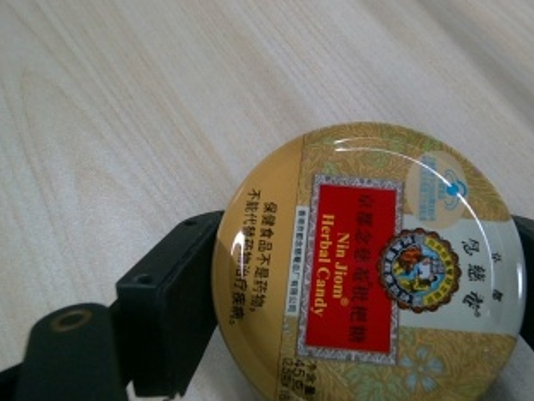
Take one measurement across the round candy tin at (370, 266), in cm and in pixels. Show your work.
True size: about 5.9 cm
Opposite edges: (214, 266), (522, 266)
Size in the image = 522 - 214 = 308 px
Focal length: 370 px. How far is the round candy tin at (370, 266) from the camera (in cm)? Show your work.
Distance from the camera = focal length * true size / size in the image = 370 * 5.9 / 308 = 7.1 cm
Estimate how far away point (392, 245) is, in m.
0.07
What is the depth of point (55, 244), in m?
0.11
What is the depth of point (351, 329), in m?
0.07
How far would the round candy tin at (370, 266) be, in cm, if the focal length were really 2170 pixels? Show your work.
Distance from the camera = focal length * true size / size in the image = 2170 * 5.9 / 308 = 41.6 cm
